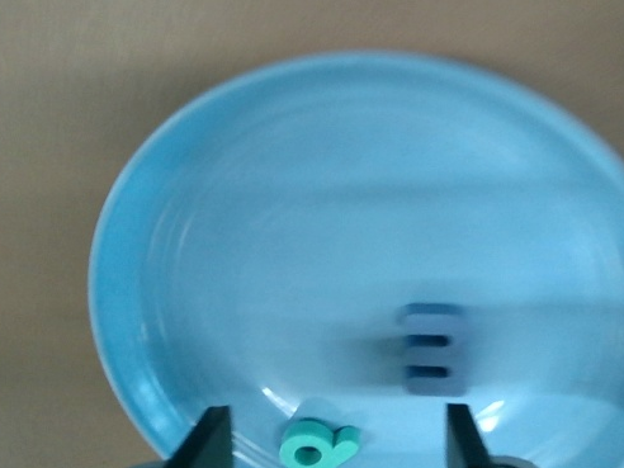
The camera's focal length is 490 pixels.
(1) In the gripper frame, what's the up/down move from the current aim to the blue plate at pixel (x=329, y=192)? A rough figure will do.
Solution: Up by 8 cm.
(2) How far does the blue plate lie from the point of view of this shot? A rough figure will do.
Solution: 16 cm.
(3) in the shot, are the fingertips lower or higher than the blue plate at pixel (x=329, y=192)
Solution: Lower.
